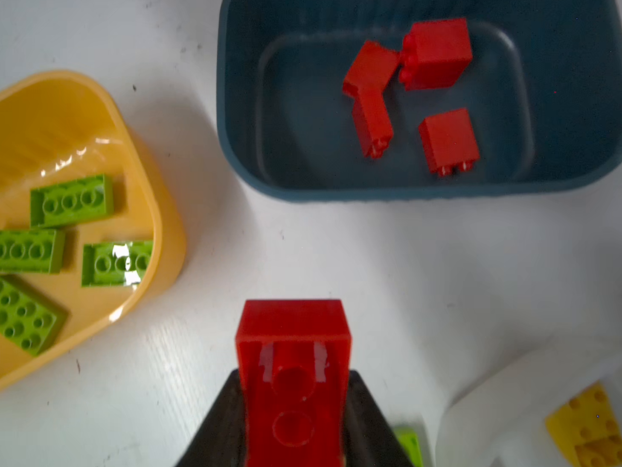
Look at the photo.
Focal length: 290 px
After a horizontal flip of the image, would the small green brick at pixel (79, 200) sit on the right side of the small red lego at pixel (446, 131)?
1: yes
2: no
1
Were the small red lego at pixel (446, 131) and the small green brick at pixel (79, 200) swapped, would the camera then see the small red lego at pixel (446, 131) to the left or right of the small green brick at pixel (79, 200)?
1: right
2: left
2
